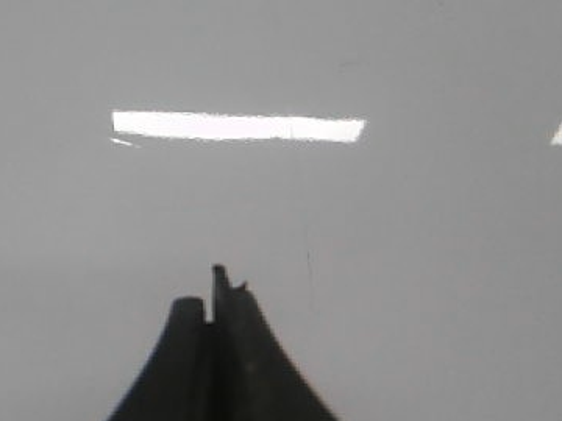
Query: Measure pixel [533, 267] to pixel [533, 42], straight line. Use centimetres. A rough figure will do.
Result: Close to 11 centimetres.
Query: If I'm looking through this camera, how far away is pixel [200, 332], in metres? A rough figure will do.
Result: Depth: 0.10 metres.
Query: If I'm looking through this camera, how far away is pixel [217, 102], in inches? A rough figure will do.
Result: It's 14 inches away.
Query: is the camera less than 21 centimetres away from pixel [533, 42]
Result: no
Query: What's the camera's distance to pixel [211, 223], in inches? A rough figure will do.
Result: The camera is 14 inches from pixel [211, 223].
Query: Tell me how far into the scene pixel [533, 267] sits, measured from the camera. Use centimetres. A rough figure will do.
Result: The depth is 38 centimetres.
